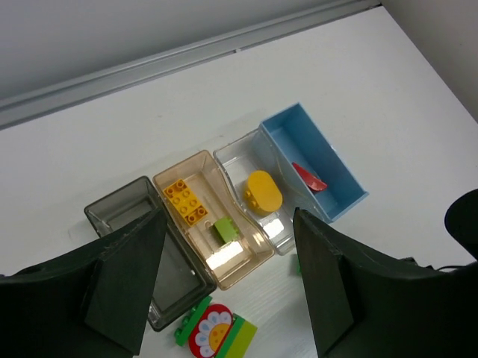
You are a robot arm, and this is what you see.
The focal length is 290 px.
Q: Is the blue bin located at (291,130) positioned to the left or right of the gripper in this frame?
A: Right.
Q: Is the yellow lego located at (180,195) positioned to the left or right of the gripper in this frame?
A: Left.
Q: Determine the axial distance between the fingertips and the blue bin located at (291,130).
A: Approximately 286 millimeters.
